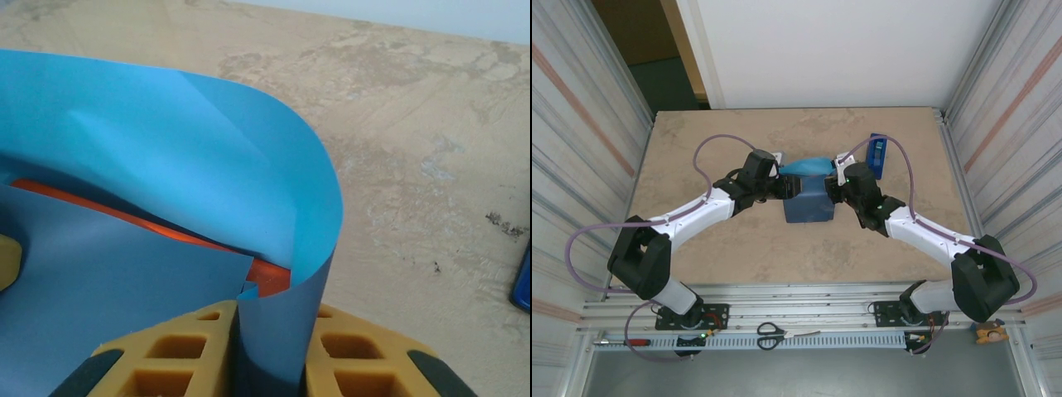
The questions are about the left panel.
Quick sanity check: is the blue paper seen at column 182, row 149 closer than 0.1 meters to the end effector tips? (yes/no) yes
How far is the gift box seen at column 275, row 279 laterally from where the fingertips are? 0.003 meters right
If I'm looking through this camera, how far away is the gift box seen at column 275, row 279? 0.116 meters
